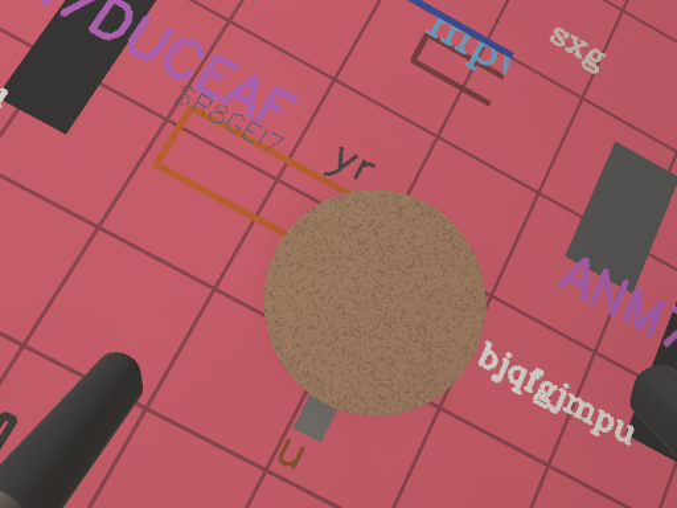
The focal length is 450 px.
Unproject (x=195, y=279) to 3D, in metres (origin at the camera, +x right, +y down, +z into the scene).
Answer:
(-0.064, 0.011, 0.201)

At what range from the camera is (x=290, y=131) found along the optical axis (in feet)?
0.702

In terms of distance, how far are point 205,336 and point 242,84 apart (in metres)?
0.119

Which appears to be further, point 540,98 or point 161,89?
point 540,98

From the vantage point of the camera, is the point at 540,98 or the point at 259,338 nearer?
the point at 259,338

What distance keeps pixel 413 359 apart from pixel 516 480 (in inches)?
2.89

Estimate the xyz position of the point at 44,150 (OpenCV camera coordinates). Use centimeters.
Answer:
(-13.1, -4.6, 20.0)

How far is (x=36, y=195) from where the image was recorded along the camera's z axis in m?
0.198

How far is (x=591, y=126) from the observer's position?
0.232 meters

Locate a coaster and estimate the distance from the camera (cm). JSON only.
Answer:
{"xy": [374, 302], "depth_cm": 20.4}

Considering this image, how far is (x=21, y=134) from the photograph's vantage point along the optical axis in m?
0.200

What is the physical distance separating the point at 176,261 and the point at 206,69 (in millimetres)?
92

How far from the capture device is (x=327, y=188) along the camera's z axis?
0.697 ft

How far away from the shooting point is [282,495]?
194mm

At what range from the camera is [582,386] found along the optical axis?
21.4cm

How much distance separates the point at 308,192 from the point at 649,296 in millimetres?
176

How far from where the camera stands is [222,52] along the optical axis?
8.47 inches

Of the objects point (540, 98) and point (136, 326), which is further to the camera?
point (540, 98)
